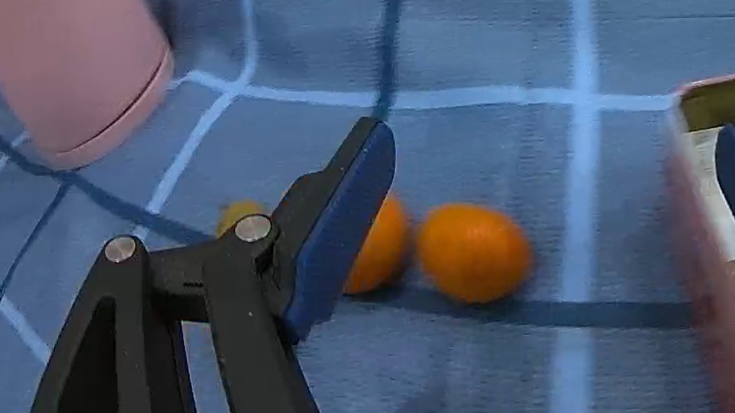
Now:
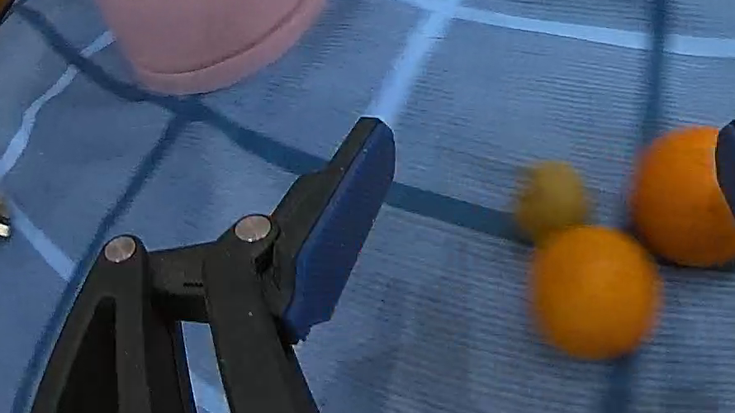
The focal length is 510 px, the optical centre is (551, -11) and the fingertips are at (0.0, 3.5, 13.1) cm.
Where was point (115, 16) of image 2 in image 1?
[22, 115]
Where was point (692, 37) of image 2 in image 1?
[414, 92]
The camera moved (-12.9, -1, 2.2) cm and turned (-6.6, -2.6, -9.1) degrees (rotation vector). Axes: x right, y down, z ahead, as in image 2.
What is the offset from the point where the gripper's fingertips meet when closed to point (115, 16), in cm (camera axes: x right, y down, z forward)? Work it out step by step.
Same point in image 1: (22, 115)
Lens distortion: too large to triangulate
Estimated depth ~ 17.3 cm
Right of the camera ~ -20.5 cm
Down from the camera ~ 1.2 cm
From the fingertips = (right, down, depth) - fingertips = (-20.5, 1.2, 17.3) - (0.0, 3.5, 13.1) = (-20.5, -2.3, 4.2) cm
Between the fingers? no
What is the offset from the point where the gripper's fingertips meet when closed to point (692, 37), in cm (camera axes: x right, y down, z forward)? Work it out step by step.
Same point in image 1: (414, 92)
Lens distortion: small
With the camera's turn undone = (414, 92) rotated by (6.6, 2.6, 9.1) degrees = (431, 11)
Shift in x = 431 - 692 = -261 px
Pixels from centre = 431 - 551 = -120 px
Depth = (focal length * move right - pixels from centre * move ahead) / shift = (510 * (-12.9) - (-120) * 2.2) / (-261) = (-6579 - (-264)) / (-261) = -6315 / (-261) = 24.2 cm
Right of the camera ~ 6.9 cm
Down from the camera ~ 2.3 cm
From the fingertips = (right, down, depth) - fingertips = (6.9, 2.3, 24.2) - (0.0, 3.5, 13.1) = (6.9, -1.2, 11.1) cm
Between the fingers? no
